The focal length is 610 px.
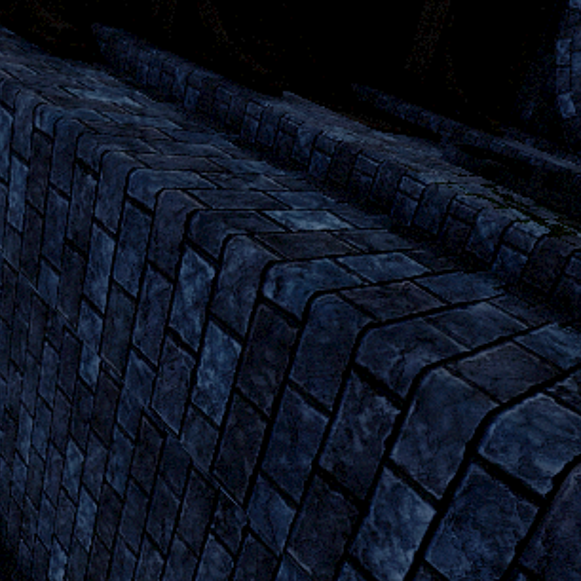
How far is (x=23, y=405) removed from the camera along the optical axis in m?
3.83

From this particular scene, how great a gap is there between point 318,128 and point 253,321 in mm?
2621

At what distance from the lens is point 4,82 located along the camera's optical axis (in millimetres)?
2817

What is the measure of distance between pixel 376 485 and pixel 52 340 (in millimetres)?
2455

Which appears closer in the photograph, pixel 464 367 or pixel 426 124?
pixel 464 367

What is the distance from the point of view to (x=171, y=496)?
276cm

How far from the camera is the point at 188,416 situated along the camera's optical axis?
2072 mm

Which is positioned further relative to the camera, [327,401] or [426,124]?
[426,124]

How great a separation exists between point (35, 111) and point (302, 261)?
1503 millimetres

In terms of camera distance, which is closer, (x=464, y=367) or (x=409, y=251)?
(x=464, y=367)

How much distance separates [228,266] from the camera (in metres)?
1.84

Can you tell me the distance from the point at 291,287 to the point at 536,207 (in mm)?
2655

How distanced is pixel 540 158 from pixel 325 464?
618 cm

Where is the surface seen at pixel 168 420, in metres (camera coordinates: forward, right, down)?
(2.17, -0.42, 0.45)

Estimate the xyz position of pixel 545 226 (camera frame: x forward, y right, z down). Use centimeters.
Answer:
(328, 143, -36)

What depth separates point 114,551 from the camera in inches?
126

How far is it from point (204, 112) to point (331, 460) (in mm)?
3812

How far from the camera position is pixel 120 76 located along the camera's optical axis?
5404 millimetres

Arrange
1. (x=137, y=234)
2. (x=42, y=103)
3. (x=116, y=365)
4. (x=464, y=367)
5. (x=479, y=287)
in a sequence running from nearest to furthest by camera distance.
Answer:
(x=464, y=367) < (x=479, y=287) < (x=137, y=234) < (x=116, y=365) < (x=42, y=103)

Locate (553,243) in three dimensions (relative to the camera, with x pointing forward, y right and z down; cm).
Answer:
(302, 136, -24)

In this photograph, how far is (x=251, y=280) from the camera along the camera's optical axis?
1.77 metres

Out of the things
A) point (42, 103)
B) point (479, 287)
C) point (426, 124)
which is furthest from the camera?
point (426, 124)

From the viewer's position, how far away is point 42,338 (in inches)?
139
